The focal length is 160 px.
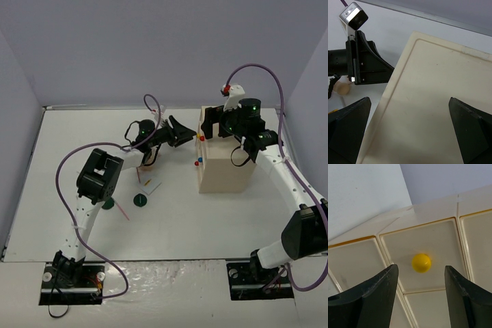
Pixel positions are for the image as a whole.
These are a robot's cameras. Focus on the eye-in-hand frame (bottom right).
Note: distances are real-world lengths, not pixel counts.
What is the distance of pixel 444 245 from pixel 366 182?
22.9cm

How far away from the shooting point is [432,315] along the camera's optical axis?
19.5cm

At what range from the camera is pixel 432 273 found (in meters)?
0.170

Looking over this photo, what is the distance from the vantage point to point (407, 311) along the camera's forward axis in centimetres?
20.0

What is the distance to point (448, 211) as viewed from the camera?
16.9cm

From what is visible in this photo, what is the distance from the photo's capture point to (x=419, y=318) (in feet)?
0.667

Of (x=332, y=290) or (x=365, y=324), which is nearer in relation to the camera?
(x=365, y=324)

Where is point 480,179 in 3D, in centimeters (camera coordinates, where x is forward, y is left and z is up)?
(52.0, -23.4, 22.4)

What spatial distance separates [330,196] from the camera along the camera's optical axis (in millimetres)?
227

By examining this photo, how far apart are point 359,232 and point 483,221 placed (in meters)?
0.143

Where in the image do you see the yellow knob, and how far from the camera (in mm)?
(421, 262), 158 mm

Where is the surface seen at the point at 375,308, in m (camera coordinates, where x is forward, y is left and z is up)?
(0.090, 0.018, -0.034)

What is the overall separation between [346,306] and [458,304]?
0.183 ft

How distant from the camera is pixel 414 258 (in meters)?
0.163

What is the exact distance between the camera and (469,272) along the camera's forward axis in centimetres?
15.7

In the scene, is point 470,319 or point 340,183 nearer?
point 470,319

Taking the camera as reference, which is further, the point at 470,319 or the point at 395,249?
the point at 395,249

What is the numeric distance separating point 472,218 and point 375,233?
0.098 m
